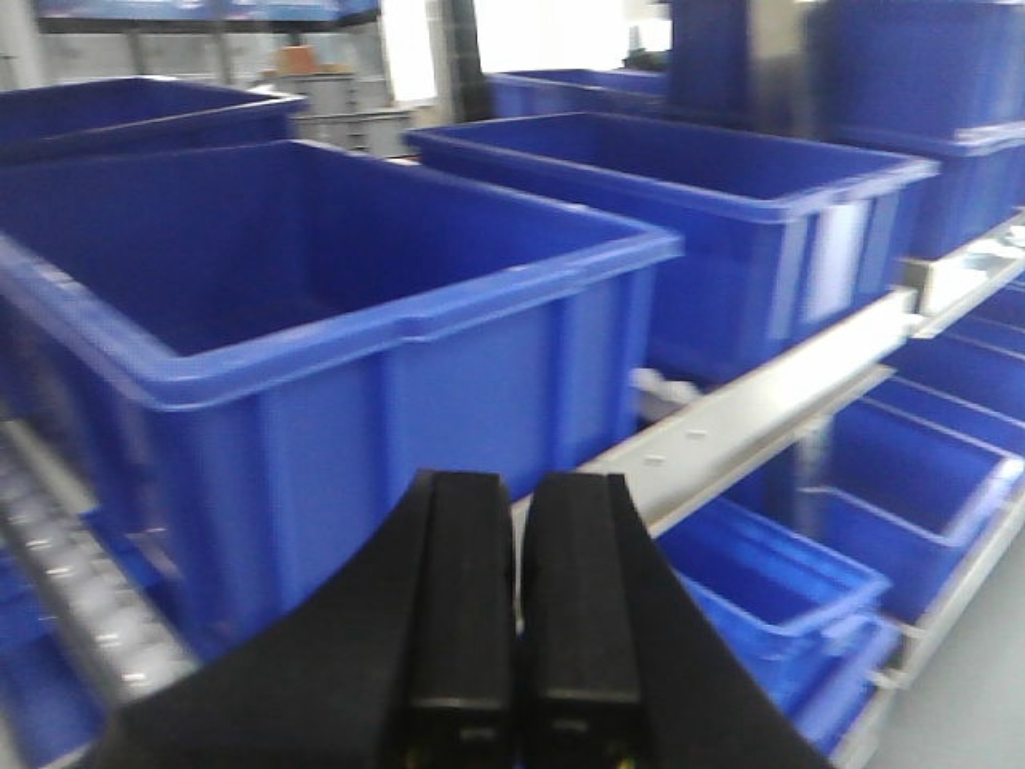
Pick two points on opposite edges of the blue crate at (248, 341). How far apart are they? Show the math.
Actual span: about 35.3 cm
Edge pixels: (71, 430), (534, 199)
Span in pixels = sqrt((534 - 71)^2 + (430 - 199)^2) = 517 px
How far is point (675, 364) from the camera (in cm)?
74.4
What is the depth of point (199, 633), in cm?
40.0
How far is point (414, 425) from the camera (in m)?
0.433
